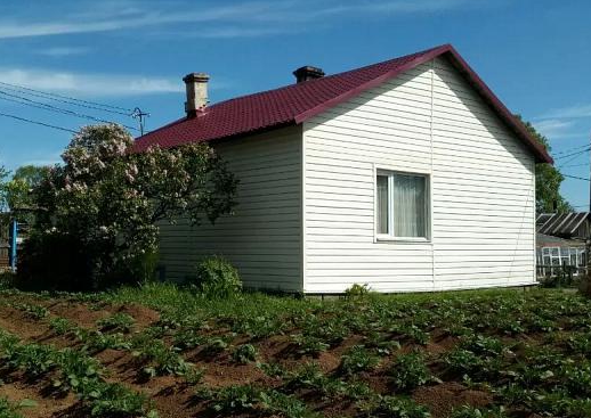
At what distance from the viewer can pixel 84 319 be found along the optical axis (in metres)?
9.15

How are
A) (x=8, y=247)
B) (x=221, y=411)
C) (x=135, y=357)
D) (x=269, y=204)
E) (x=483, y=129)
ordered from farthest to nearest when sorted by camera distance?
(x=8, y=247) → (x=483, y=129) → (x=269, y=204) → (x=135, y=357) → (x=221, y=411)

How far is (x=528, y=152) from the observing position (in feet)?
54.9

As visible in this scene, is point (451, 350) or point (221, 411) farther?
point (451, 350)

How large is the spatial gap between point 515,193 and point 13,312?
37.6 ft

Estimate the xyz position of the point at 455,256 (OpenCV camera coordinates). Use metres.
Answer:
(3.41, 1.02, 14.71)

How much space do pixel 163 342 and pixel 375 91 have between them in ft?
24.9

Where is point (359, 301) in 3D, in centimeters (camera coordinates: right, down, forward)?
(105, 151, 1119)

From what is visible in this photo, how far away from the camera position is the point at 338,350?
717 centimetres

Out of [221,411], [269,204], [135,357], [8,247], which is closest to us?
[221,411]

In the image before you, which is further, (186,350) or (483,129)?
(483,129)

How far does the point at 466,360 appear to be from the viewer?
6.38m

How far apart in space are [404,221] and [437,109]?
2.60 m

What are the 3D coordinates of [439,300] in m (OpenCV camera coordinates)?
(2.29, 1.45, 10.95)

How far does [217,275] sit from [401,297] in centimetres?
331

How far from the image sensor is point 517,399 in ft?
17.7

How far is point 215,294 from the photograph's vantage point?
11340 millimetres

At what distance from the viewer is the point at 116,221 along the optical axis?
1186 centimetres

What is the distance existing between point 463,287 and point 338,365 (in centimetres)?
870

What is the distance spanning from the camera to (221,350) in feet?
23.7

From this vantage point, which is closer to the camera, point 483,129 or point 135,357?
point 135,357

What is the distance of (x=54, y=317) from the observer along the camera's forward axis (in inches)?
372

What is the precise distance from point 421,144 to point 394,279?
9.57ft
